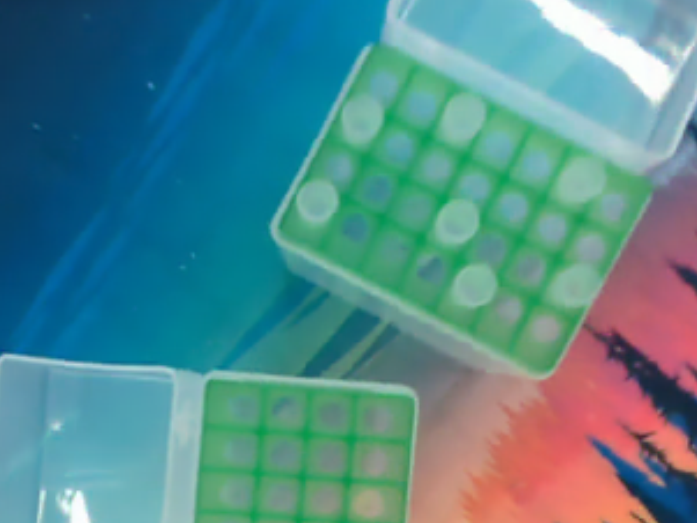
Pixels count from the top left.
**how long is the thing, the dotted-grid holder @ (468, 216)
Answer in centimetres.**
approx. 12.1 cm

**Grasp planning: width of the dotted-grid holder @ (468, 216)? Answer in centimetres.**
approx. 8.5 cm

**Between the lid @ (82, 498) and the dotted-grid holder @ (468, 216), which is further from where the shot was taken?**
the lid

